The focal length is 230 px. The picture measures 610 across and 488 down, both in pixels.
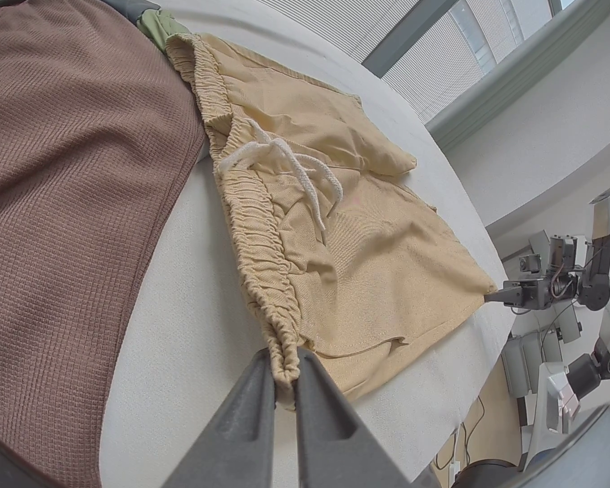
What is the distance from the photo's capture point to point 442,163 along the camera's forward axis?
36.46 inches

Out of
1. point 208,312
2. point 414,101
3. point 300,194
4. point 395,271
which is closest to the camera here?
point 208,312

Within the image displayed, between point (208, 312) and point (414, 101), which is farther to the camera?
point (414, 101)

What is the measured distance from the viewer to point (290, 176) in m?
0.165

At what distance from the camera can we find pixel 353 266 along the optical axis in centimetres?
21.0

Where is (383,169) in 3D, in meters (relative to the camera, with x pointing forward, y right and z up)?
(0.337, 0.120, 0.112)

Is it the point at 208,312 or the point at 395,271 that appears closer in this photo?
the point at 208,312

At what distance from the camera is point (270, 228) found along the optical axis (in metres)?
0.128

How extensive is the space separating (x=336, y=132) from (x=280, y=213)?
0.525ft

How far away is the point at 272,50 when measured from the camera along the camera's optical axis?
0.384m

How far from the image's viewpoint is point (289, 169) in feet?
0.546

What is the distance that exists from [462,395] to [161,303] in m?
0.398

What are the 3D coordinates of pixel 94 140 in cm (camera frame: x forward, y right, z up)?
(9.1, -11.8, 5.8)

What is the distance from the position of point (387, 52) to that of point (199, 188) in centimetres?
157.2

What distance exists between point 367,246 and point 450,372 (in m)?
0.229

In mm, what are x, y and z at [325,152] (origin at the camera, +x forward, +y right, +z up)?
(235, 22, 96)

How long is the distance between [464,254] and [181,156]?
485mm

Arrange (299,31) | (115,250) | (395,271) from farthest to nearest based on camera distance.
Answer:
(299,31), (395,271), (115,250)

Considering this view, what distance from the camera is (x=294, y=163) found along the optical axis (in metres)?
0.165

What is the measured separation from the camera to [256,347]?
14.1cm

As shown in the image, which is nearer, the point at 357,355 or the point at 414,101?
the point at 357,355

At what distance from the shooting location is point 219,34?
0.974 ft

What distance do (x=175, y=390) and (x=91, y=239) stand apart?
9.2 cm
